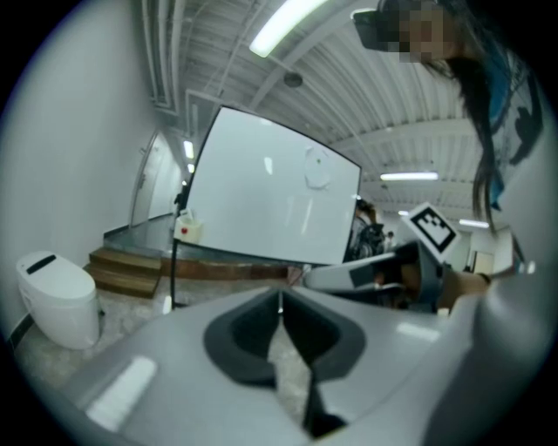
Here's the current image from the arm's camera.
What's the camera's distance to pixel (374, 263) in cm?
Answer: 11.5 centimetres
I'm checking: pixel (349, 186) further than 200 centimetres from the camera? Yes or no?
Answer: no
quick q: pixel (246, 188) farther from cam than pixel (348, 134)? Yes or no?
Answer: no
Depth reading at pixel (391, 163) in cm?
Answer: 232.5 centimetres
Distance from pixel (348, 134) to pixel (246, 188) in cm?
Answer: 248.5 centimetres
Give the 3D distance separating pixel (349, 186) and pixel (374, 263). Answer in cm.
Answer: 107.6 centimetres
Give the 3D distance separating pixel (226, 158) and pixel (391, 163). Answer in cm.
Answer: 344.9 centimetres
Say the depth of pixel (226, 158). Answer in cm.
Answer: 70.5 centimetres
